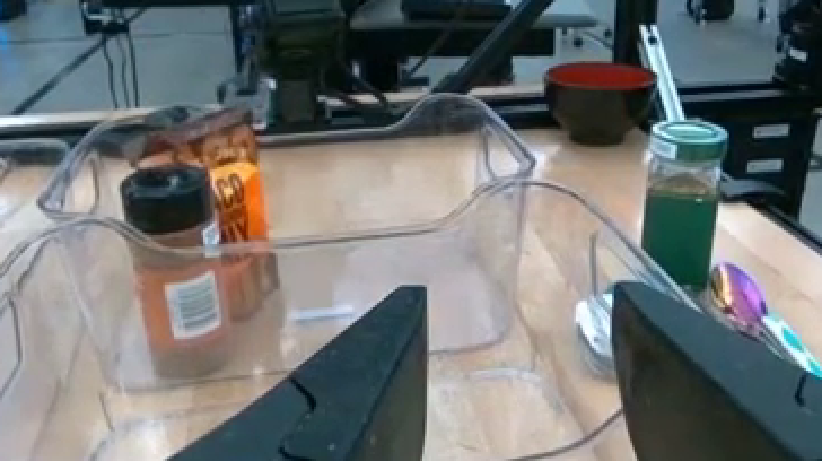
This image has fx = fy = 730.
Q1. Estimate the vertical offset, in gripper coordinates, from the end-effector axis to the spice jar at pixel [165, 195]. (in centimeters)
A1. Go 7.5 cm down.

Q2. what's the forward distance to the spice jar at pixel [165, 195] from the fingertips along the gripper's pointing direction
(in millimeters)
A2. 239 mm or so.

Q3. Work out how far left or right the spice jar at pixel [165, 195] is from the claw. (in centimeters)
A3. Close to 15.0 cm to the left.

